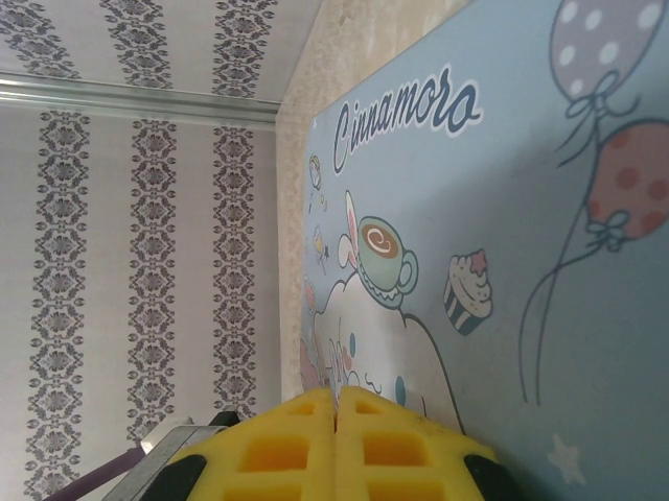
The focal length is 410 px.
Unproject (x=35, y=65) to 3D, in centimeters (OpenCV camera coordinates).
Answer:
(-44.2, -28.0, 60.0)

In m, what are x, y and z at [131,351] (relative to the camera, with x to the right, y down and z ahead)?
(-0.328, 0.155, 0.657)

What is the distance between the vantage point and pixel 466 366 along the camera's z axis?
0.269 ft

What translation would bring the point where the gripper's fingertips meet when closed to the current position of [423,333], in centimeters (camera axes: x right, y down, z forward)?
(2.0, -1.7, 0.3)

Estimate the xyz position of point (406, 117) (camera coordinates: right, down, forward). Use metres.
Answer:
(0.018, -0.034, 0.102)

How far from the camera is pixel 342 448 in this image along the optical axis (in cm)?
6.5

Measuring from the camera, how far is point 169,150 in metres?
0.708

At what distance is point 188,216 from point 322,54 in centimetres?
39.0

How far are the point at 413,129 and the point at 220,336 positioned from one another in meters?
0.661

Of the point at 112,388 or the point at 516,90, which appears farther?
the point at 112,388

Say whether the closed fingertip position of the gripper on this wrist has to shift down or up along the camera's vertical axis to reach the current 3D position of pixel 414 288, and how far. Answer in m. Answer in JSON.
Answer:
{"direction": "up", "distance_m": 0.027}

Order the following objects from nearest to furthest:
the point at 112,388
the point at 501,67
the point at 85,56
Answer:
1. the point at 501,67
2. the point at 85,56
3. the point at 112,388

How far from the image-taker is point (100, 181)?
2.197 ft

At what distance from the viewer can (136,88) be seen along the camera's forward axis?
672 millimetres

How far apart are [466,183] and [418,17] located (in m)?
0.205

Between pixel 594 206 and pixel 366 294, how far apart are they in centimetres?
7.6

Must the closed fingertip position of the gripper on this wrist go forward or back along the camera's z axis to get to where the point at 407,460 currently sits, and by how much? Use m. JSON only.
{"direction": "back", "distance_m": 0.021}

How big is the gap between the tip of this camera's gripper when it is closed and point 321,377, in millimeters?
75

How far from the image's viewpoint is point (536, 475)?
0.065 metres

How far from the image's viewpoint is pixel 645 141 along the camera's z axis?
0.167 feet

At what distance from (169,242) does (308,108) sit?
1.170 feet

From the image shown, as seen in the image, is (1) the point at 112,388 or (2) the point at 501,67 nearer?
(2) the point at 501,67

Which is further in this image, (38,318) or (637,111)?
(38,318)

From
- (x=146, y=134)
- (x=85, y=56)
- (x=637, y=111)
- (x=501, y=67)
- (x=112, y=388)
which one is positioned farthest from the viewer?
(x=146, y=134)

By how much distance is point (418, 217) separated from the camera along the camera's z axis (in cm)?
9.7

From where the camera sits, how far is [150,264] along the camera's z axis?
68.0cm

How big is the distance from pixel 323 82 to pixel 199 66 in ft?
0.958
